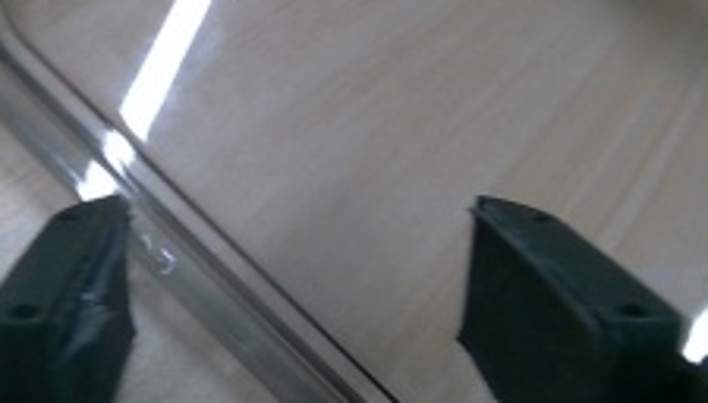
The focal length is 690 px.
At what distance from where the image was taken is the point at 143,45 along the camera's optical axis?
0.13m

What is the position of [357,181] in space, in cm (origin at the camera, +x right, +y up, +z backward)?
(0.0, 0.4, -13.4)

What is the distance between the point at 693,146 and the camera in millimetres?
173

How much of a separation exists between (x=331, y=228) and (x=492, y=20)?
7.1 centimetres

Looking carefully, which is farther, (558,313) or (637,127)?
(637,127)

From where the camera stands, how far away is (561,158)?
0.16 metres

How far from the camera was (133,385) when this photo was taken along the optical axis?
0.336 ft

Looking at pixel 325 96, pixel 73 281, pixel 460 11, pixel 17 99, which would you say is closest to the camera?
pixel 73 281

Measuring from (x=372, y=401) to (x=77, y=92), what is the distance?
76mm

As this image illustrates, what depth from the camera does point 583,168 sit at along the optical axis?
15.7 centimetres

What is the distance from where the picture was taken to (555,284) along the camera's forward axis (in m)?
0.08

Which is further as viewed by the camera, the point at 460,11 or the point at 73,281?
the point at 460,11

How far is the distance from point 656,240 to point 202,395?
4.03 inches

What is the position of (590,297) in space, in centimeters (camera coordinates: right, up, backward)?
(2.4, -1.0, -7.7)

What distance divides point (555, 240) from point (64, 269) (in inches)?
2.32

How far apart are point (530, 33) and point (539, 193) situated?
4.3cm

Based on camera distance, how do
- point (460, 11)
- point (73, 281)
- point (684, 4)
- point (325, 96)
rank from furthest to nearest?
point (684, 4) → point (460, 11) → point (325, 96) → point (73, 281)

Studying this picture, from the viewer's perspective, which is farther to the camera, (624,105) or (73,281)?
(624,105)

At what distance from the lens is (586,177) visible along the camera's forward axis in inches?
6.17

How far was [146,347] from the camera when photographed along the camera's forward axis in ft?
0.35

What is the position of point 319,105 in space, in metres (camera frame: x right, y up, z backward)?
(-0.007, 0.019, -0.138)

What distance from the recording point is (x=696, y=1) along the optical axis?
19.9 cm
